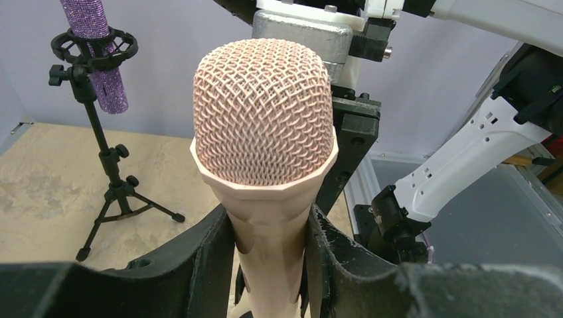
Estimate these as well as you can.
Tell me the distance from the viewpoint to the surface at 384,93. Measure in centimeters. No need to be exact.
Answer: The depth is 65 centimeters.
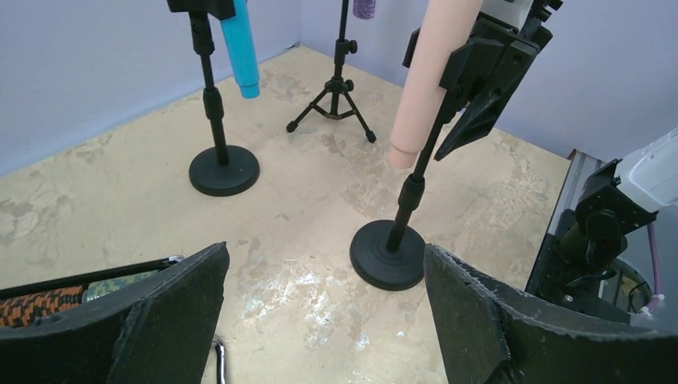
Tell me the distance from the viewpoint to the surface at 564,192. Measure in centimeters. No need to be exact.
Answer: The depth is 61 centimeters.
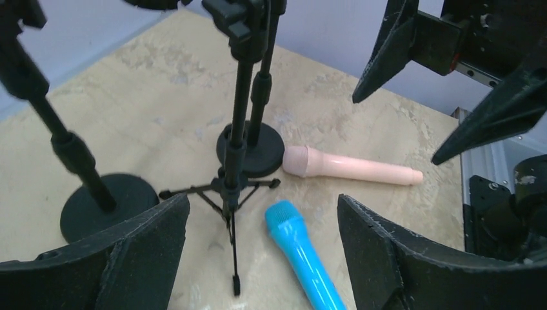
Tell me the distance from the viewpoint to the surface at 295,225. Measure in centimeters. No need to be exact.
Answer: The depth is 34 centimeters.
